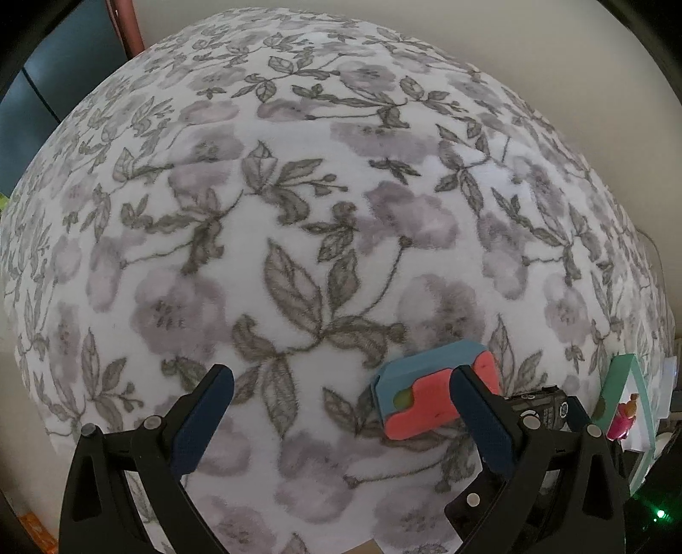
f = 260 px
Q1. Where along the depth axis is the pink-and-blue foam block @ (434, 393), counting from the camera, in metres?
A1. About 0.12 m.

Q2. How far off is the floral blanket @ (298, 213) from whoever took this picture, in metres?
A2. About 0.16 m.

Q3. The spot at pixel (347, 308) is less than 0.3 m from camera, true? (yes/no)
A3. Yes.

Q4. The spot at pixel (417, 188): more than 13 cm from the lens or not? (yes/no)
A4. Yes.

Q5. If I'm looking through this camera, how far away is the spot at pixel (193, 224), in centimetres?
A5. About 15 cm.

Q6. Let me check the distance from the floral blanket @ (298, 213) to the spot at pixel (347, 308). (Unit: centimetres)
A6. About 7 cm.

